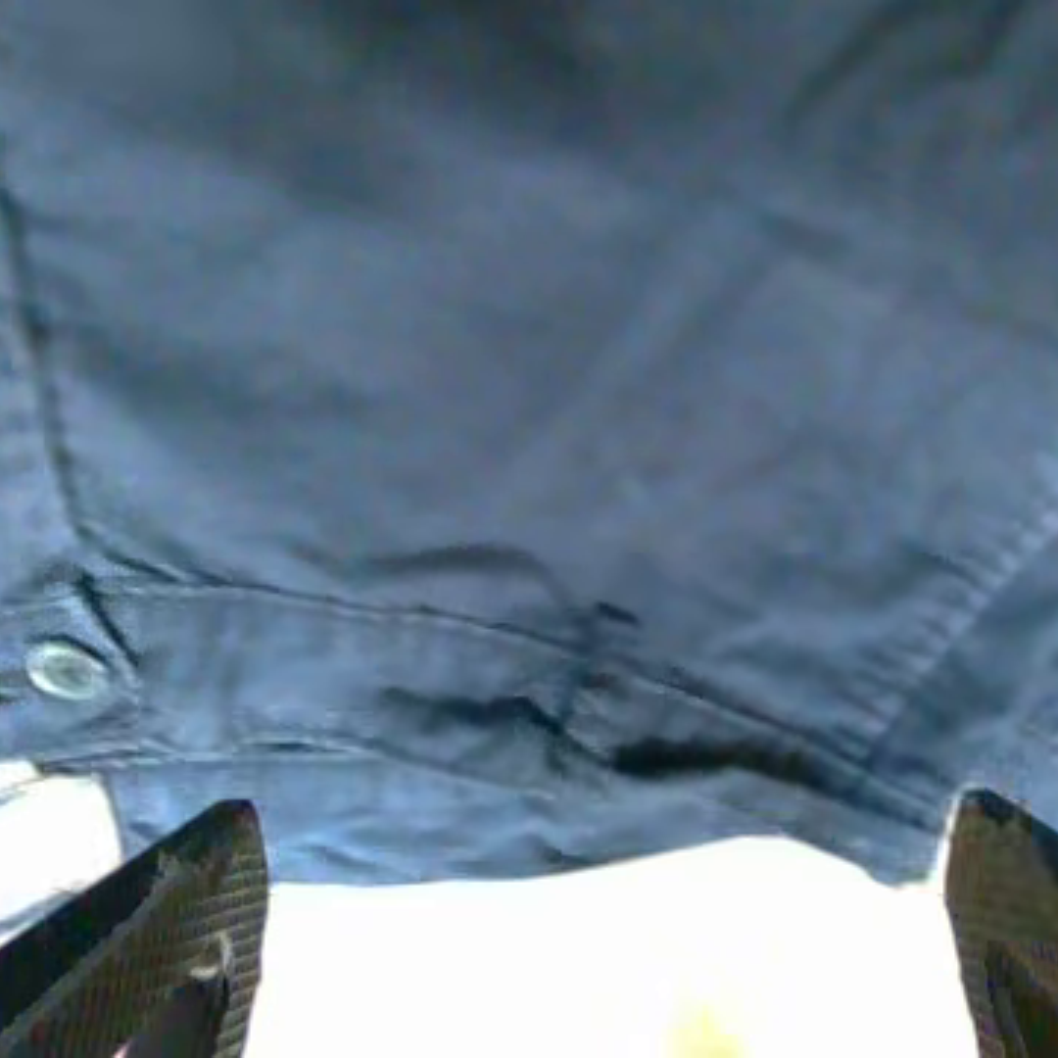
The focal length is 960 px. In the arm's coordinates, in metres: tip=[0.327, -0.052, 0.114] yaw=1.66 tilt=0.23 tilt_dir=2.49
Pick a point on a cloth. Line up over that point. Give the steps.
Cloth: at (533, 436)
Where the gripper would land: (516, 536)
Gap right in the picture ≈ 0.004 m
Gap up in the picture ≈ 0.023 m
Picture right, in the arm's axes = (cos(yaw), sin(yaw)) = (cos(1.66), sin(1.66)) = (-0.089, 0.996)
Picture up, in the arm's axes = (-sin(yaw), cos(yaw)) = (-0.996, -0.089)
Move = gap right × picture right + gap up × picture up = 0.004 × (-0.089, 0.996) + 0.023 × (-0.996, -0.089) = (-0.023, 0.002) m
Goal = tip + move = (0.327, -0.052) + (-0.023, 0.002) = (0.304, -0.050) m
Distance to move = √((-0.023)² + 0.002²) = 0.023 m
Lined up already (within 0.02 m)? 0.023 ≥ 0.02, so no
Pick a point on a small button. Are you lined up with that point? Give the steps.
Small button: at (69, 674)
Where the gripper would land: (516, 536)
Gap right in the picture ≈ -0.099 m
Gap up in the picture ≈ -0.029 m
Picture right, in the arm's axes = (cos(yaw), sin(yaw)) = (cos(1.66), sin(1.66)) = (-0.089, 0.996)
Picture up, in the arm's axes = (-sin(yaw), cos(yaw)) = (-0.996, -0.089)
Move = gap right × picture right + gap up × picture up = -0.099 × (-0.089, 0.996) + (-0.029) × (-0.996, -0.089) = (0.038, -0.096) m
Goal = tip + move = (0.327, -0.052) + (0.038, -0.096) = (0.365, -0.148) m
Distance to move = √(0.038² + (-0.096)²) = 0.103 m
Lined up (within 0.02 m)? 0.103 ≥ 0.02, so no
